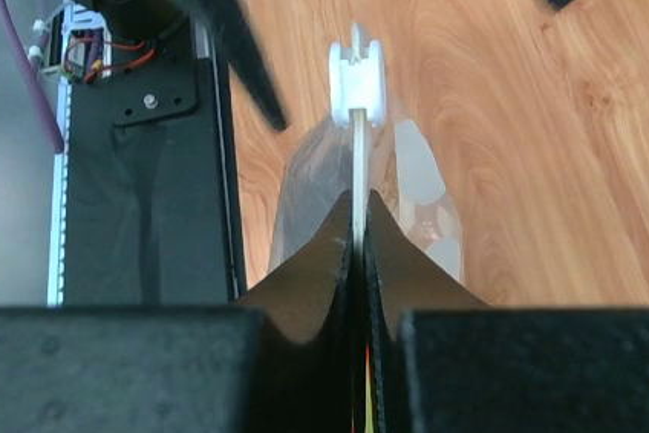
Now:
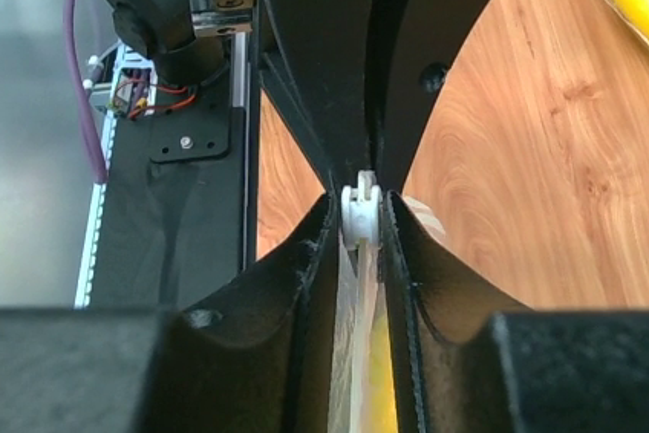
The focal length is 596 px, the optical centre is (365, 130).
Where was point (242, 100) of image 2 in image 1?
[207, 50]
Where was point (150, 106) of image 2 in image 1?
[106, 66]
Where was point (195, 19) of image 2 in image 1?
moved
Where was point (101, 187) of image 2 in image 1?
[63, 159]
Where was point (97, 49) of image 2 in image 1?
[41, 13]
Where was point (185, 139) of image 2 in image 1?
[149, 98]
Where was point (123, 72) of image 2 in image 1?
[72, 34]
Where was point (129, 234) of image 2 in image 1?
[99, 206]
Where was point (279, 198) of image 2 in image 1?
[258, 149]
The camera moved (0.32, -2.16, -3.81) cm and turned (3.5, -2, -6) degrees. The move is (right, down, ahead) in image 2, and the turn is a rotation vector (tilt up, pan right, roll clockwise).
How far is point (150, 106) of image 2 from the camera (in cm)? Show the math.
In image 1: (106, 66)
Lens distortion: small
Without the rotation = (106, 66) rotated by (-3.5, 2, 6) degrees = (138, 78)
Disparity in y = 78 - 106 = -28 px
Pixels from centre = 78 - 130 = -52 px
Depth = (focal length · move down - pixels from centre · move ahead) / disparity = (596 · (-2.16) - (-52) · (-3.81)) / (-28) = (-1287.36 - 198.12) / (-28) = -1485.48 / (-28) = 53.1 cm
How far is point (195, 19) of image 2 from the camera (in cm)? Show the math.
In image 1: it moved, so can't triangulate
Estimated depth ≈ 18.3 cm
